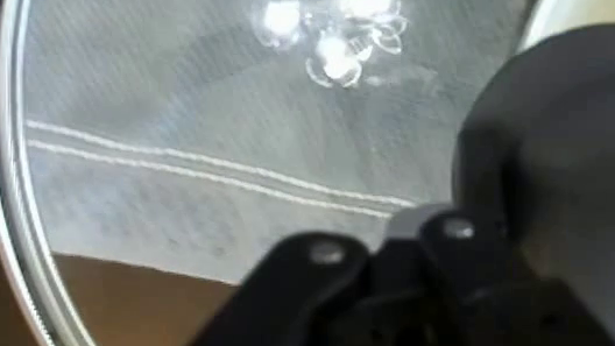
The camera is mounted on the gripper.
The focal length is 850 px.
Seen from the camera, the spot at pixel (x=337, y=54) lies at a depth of 406mm.
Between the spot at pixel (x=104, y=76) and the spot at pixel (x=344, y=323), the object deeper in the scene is the spot at pixel (x=104, y=76).
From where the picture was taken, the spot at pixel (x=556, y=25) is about 330mm away.
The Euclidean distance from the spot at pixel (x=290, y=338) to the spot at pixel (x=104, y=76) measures 345mm.
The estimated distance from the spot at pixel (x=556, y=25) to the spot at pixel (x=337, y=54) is 114mm.
